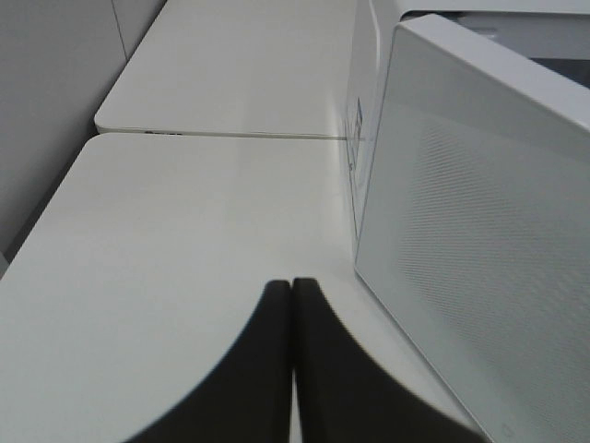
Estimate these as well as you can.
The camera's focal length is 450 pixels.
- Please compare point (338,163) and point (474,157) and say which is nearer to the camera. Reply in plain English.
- Point (474,157), it seems.
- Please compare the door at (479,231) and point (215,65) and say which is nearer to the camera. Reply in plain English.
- The door at (479,231), it seems.
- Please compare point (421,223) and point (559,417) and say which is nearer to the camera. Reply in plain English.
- Point (559,417), it seems.
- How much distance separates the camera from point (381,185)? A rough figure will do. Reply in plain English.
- 35 cm, roughly.
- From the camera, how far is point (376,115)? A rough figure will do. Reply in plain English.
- 32 cm.
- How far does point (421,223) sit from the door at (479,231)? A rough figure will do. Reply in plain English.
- Close to 5 cm.
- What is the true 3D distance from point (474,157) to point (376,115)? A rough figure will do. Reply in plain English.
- Straight line: 9 cm.
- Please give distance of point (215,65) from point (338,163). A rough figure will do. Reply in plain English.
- They're about 31 cm apart.
